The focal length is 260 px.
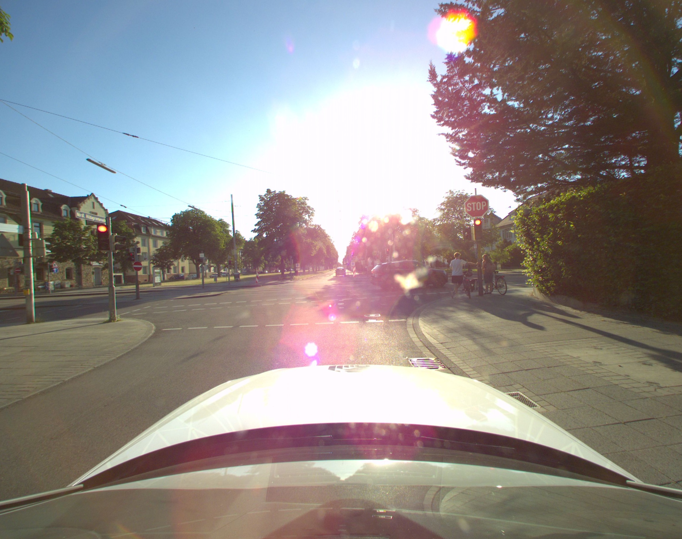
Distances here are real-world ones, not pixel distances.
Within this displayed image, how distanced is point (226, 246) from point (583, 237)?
232 ft

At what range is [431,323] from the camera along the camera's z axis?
260 inches

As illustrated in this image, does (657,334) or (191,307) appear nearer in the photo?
(657,334)

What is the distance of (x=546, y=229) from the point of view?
706cm

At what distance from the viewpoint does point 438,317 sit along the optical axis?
7081 millimetres

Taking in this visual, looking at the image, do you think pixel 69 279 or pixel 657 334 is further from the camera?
pixel 69 279

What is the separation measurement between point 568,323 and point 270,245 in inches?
1408

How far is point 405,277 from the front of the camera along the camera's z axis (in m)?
14.4

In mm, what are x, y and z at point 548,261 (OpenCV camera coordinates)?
(5821, -188, 7319)

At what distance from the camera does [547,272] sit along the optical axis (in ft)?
24.6

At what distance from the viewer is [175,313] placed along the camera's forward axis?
32.8 feet

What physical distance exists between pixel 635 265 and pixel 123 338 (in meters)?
11.1

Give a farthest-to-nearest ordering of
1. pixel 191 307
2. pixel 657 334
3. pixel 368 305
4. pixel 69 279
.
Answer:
pixel 69 279 → pixel 191 307 → pixel 368 305 → pixel 657 334

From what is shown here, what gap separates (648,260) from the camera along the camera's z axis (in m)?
4.84

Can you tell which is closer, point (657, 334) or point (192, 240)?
point (657, 334)

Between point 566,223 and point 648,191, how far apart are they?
1606 millimetres

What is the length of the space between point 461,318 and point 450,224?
30798 millimetres

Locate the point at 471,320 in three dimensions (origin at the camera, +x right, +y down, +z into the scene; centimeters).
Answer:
(314, 129, 637)

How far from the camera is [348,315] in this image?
26.1 feet

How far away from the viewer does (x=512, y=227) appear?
9.11 metres

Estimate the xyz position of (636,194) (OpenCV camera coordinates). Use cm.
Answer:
(552, -137, 485)

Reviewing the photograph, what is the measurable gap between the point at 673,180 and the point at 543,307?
3.72m

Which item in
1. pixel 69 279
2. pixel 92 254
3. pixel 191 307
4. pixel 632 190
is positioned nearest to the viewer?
pixel 632 190
